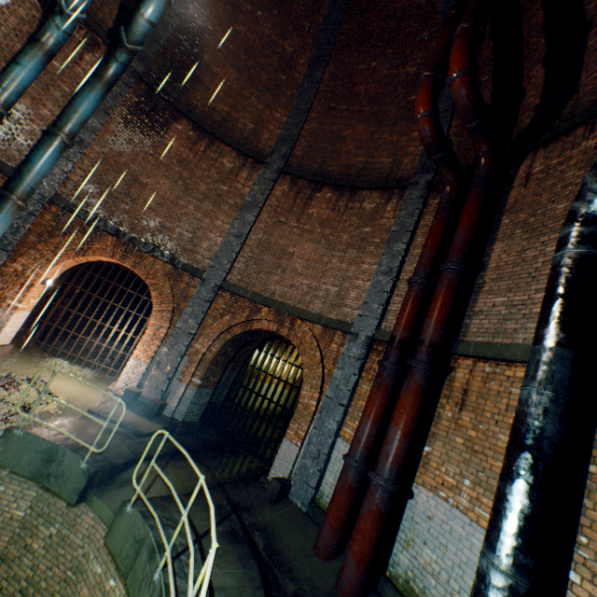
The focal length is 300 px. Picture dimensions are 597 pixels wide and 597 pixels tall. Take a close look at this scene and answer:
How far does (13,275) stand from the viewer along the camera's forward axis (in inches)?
327

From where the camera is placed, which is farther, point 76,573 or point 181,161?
point 181,161

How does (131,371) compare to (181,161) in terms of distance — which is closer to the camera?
(131,371)

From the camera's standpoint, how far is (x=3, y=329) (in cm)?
836

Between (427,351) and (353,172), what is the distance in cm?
754

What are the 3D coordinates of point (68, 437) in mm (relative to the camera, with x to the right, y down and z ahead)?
(-4781, 2880, 6207)

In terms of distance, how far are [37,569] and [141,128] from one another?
38.1 feet

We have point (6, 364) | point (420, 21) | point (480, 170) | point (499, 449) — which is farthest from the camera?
point (420, 21)

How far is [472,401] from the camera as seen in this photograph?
203 inches

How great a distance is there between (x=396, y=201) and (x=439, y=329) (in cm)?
521

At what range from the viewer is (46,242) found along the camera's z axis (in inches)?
340

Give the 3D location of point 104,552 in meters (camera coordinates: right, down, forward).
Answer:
(-3.43, 4.48, 5.27)

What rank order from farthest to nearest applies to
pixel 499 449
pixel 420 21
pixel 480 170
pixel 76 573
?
pixel 420 21
pixel 480 170
pixel 76 573
pixel 499 449

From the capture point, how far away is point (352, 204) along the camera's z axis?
33.6ft

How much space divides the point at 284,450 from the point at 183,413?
3471 millimetres

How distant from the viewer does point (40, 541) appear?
221 inches

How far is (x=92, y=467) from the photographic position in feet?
18.7

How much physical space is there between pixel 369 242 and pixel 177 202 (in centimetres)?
676

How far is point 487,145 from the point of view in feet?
21.6

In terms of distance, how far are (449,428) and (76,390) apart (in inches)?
418

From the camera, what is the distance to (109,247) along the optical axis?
9.48m

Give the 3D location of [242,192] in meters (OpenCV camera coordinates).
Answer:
(-2.09, -3.92, 11.06)

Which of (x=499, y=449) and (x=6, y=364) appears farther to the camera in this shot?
(x=6, y=364)
